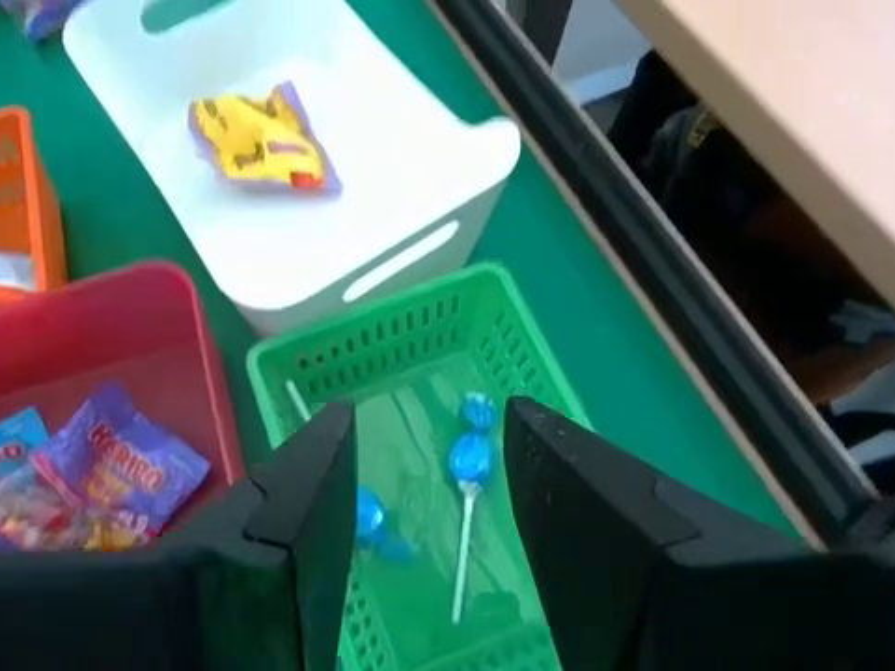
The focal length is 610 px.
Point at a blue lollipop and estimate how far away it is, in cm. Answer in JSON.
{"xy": [472, 448], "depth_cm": 26.2}
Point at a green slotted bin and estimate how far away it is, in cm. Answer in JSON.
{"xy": [442, 342], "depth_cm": 28.2}
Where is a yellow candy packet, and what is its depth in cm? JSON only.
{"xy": [252, 133], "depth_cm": 31.5}
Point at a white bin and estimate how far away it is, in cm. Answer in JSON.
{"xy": [306, 252], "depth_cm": 31.9}
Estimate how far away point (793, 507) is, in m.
0.26
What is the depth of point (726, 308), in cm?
28.5
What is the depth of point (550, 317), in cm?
30.3
